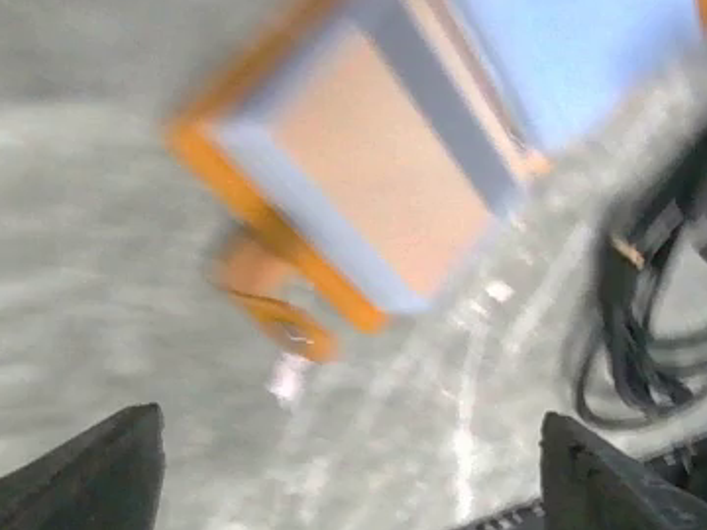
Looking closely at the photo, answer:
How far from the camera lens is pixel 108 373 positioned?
0.243 meters

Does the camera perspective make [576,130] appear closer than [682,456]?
Yes

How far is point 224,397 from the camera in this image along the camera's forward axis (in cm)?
27.1

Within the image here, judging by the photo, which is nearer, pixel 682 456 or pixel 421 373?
pixel 421 373

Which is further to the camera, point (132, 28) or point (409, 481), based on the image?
point (409, 481)

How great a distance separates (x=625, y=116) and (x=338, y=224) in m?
0.126

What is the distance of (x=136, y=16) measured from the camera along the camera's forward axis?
198 mm

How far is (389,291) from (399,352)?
1.74 inches

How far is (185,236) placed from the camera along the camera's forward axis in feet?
0.765

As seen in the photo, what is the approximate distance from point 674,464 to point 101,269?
1.217ft

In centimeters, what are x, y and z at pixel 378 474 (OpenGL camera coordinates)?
(1.0, -8.4, -33.3)

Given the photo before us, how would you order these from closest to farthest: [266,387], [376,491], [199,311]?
[199,311]
[266,387]
[376,491]

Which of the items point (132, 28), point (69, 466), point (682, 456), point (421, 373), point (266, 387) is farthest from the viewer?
point (682, 456)

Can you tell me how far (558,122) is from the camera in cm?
28.5

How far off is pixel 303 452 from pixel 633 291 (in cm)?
13.8

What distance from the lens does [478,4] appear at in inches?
9.59

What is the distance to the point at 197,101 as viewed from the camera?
8.49 inches

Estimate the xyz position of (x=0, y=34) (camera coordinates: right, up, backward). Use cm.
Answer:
(-7.5, 4.9, -18.6)

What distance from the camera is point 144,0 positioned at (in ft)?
0.648

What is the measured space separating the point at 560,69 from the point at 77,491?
21.3cm

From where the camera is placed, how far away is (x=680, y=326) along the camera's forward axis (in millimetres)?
395

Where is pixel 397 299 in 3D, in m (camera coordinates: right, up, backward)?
(0.014, -0.011, -0.267)

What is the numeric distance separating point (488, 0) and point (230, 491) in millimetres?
181
